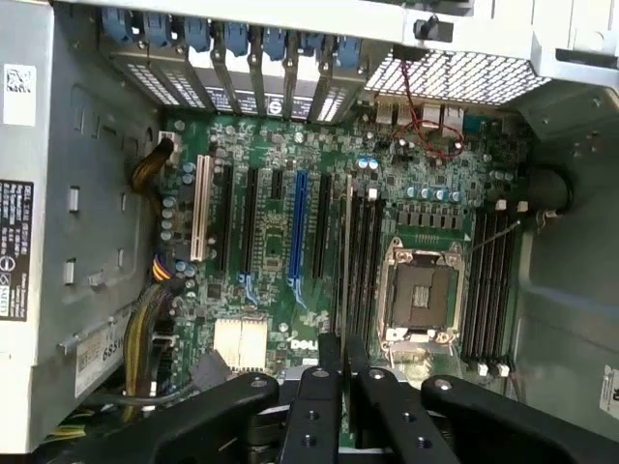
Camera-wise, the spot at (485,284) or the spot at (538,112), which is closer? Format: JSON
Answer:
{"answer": "spot at (538,112)"}
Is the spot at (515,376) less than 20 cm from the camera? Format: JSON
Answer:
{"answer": false}
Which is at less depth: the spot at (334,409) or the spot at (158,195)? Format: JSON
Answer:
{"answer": "spot at (334,409)"}
